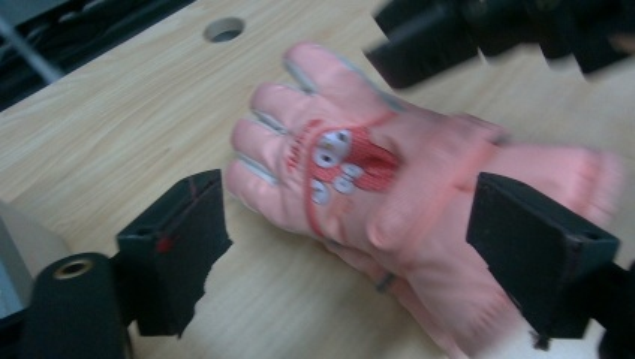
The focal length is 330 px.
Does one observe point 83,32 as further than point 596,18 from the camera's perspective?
Yes

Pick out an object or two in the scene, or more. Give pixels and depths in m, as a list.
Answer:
- glove (360, 172): 0.164 m

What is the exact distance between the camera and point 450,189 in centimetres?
14.1

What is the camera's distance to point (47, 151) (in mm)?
300

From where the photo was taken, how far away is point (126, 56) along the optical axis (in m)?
0.370

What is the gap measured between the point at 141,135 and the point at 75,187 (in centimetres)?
6.9

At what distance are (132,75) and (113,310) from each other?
1.203ft

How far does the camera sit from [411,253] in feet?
0.464

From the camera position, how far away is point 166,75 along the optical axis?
0.343 metres

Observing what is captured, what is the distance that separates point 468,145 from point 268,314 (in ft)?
0.495

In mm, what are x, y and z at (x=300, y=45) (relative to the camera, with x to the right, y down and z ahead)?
(-11, -85, 204)

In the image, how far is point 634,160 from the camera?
0.762 ft

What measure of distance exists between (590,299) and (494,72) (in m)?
0.279

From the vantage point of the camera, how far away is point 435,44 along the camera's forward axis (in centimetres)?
12.2

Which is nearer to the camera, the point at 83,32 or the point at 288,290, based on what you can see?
the point at 288,290

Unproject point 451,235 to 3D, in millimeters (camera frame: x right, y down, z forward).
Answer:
(56, 23, 136)

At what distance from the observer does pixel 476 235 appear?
0.091m

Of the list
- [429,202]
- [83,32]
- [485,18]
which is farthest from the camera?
[83,32]
